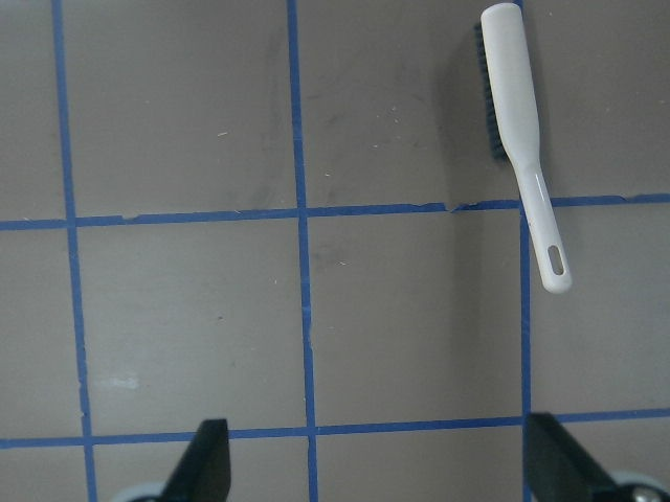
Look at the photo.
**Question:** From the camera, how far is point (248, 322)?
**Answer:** about 0.522 metres

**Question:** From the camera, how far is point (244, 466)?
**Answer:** about 0.533 metres

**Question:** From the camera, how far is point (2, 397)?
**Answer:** about 0.523 metres

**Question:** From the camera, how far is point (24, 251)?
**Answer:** about 0.513 metres

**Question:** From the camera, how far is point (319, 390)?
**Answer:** about 0.528 metres

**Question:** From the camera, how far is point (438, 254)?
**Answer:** about 0.520 metres

